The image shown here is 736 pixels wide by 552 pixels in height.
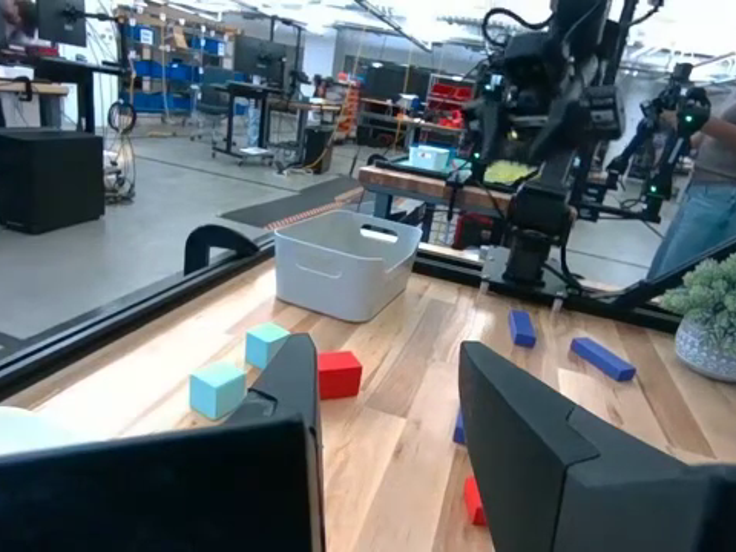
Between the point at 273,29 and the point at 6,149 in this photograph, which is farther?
the point at 273,29

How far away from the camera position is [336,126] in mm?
4538

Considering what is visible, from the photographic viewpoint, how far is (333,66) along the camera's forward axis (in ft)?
14.627

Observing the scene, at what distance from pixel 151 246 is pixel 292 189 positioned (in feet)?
5.855

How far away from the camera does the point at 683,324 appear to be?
58.2 cm

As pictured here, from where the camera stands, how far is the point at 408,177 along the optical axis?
4.366 ft

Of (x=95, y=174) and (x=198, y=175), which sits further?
(x=198, y=175)

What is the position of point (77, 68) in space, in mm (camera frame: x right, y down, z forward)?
(-1822, -1305, 3168)

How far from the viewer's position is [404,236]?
0.698 meters

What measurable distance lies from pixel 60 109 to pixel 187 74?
1528 millimetres

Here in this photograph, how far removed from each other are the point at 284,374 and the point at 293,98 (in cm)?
485.1

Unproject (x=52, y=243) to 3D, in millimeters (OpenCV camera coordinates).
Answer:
(-1835, -192, 2941)

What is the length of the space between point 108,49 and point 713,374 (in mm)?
4036

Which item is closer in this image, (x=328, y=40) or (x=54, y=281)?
(x=54, y=281)

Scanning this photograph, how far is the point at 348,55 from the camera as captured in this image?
438.2cm

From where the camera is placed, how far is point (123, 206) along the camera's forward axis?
3.773 meters

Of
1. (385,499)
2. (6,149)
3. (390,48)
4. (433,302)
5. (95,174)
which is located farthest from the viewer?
(390,48)

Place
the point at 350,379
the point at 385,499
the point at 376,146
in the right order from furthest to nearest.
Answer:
the point at 376,146 > the point at 350,379 > the point at 385,499

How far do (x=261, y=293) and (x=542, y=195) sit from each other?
0.402 meters

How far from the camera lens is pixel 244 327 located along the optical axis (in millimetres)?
518

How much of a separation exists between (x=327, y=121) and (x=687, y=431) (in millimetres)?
4573

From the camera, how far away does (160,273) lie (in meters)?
2.745

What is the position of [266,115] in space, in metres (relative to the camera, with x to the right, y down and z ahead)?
(-0.963, -1.520, 4.757)
